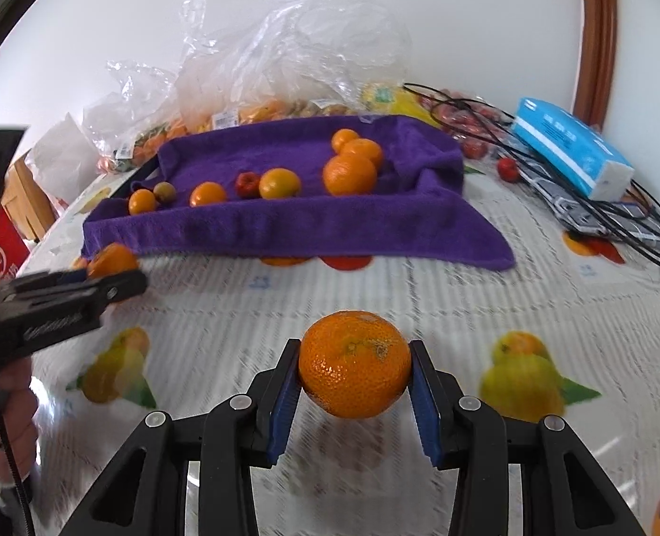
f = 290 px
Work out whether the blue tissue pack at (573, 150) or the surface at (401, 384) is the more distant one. The blue tissue pack at (573, 150) lies farther out.
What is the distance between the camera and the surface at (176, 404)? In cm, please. 12.8 centimeters, roughly.
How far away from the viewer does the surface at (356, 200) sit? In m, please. The depth is 0.180 meters.
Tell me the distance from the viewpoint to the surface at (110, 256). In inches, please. 6.3 inches, roughly.
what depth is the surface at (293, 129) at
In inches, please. Close to 13.3 inches.
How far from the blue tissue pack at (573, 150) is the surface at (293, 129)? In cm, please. It comes to 33.4 centimeters.
